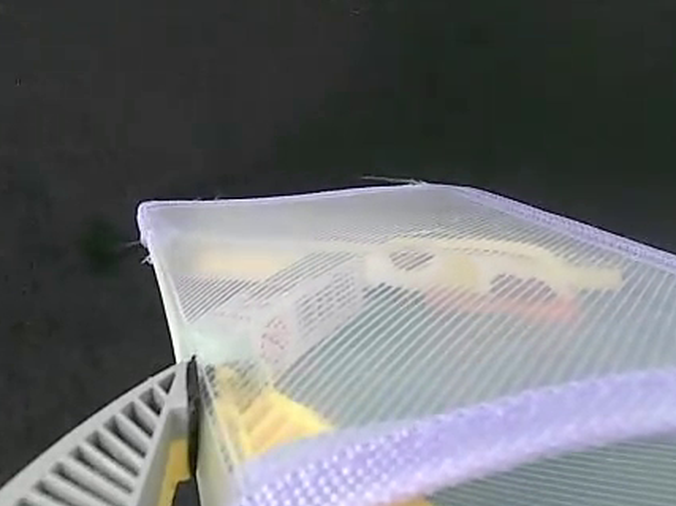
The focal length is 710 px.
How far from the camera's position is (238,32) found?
0.344 metres

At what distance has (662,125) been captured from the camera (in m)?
0.352

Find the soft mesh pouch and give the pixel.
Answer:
(467, 323)

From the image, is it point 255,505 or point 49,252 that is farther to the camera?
point 49,252

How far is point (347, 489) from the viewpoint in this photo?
0.300ft

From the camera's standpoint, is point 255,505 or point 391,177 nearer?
point 255,505

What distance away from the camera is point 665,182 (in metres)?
0.346

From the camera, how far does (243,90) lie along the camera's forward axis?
338mm

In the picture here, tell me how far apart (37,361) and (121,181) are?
0.292ft

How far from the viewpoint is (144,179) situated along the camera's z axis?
12.80 inches

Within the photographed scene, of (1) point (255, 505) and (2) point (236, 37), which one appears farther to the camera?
(2) point (236, 37)

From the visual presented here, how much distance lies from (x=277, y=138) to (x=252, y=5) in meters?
0.068

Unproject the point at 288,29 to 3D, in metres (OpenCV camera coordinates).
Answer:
(-0.024, -0.108, 0.347)

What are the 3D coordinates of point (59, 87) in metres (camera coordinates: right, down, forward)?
(-0.130, -0.077, 0.330)

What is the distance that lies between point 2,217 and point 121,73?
0.284 ft

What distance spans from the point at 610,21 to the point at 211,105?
0.197 m

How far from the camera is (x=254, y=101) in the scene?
33.7 centimetres

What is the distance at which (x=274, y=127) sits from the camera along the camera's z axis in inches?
13.22
